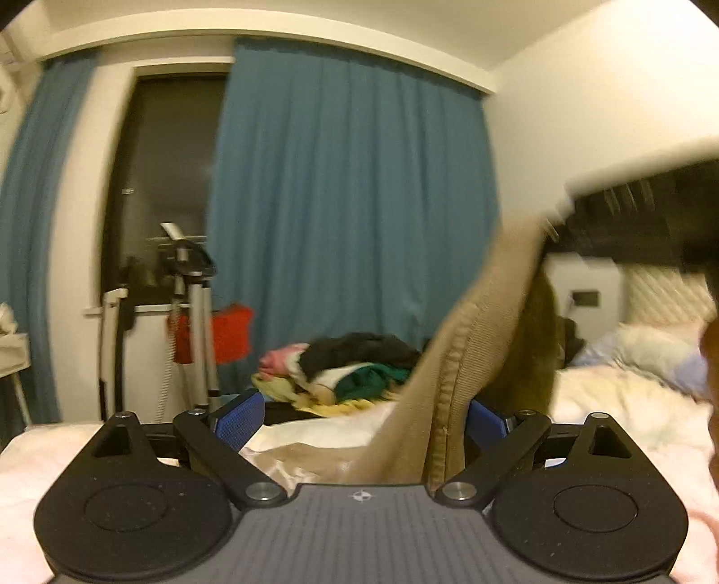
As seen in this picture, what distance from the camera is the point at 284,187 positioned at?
4.975 feet

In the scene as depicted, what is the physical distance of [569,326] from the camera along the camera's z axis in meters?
1.48

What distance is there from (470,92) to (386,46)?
0.71 metres

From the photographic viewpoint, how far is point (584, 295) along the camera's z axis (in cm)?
149.6

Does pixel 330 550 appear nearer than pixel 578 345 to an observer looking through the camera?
Yes

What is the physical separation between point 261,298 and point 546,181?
5.543ft

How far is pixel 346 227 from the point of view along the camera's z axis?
164.2 cm

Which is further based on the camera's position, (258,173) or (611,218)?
(258,173)

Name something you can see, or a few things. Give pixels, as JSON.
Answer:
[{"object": "bed", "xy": [629, 404]}, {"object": "tan garment", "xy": [472, 360]}]

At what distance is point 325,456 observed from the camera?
0.38 m

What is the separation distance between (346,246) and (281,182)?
46.4 cm

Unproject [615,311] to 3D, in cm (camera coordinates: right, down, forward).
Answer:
(128.6, -0.2, 133.9)

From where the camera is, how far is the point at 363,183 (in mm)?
1664

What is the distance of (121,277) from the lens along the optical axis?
1455 millimetres

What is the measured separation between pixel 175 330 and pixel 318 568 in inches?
46.65

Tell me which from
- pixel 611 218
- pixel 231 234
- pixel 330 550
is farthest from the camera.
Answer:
pixel 231 234

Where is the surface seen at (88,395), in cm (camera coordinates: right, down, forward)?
(-150.4, 46.1, 130.9)

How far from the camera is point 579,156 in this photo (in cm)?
138.7
